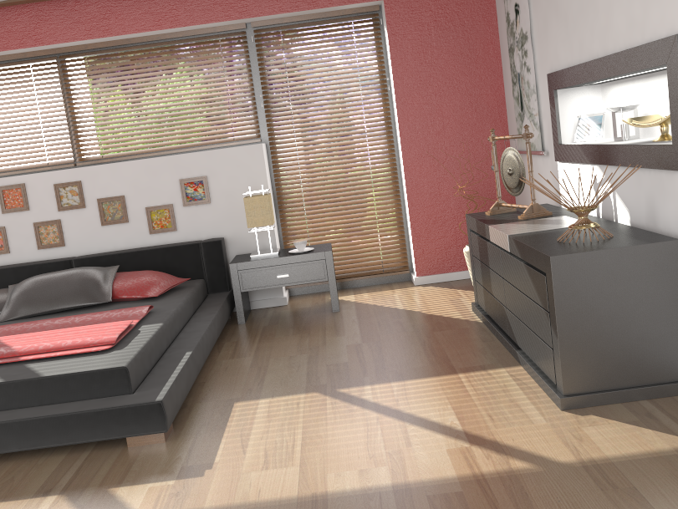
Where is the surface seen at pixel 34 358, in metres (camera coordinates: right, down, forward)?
(-1.43, 0.49, 3.47)

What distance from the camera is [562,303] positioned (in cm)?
287

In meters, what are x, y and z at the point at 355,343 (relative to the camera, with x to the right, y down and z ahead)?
(0.09, 0.51, 4.22)

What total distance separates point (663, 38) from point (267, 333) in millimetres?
2850

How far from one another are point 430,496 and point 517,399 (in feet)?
2.82

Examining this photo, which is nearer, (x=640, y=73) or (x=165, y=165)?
(x=640, y=73)

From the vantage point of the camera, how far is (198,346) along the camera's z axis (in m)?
3.92

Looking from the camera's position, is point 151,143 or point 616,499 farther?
point 151,143

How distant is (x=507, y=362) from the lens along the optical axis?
11.7 ft

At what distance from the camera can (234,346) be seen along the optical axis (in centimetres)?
451

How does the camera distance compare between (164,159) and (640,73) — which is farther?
(164,159)

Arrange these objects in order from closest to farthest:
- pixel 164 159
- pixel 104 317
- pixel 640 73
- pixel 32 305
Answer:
pixel 640 73, pixel 104 317, pixel 32 305, pixel 164 159

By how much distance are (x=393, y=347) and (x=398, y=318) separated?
0.64 meters

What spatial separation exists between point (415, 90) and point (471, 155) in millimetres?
624

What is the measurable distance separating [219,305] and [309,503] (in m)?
2.56

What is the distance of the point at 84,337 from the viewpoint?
3626mm

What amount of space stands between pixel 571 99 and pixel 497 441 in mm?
2314

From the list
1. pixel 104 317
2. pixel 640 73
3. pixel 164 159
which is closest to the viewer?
pixel 640 73

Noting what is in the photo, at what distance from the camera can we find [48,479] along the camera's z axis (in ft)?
9.45

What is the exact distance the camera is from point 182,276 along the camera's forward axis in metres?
5.27

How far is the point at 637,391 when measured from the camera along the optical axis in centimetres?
291

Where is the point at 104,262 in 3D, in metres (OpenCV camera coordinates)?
(-1.67, 0.05, 5.24)

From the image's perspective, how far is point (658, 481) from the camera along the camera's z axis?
7.52ft
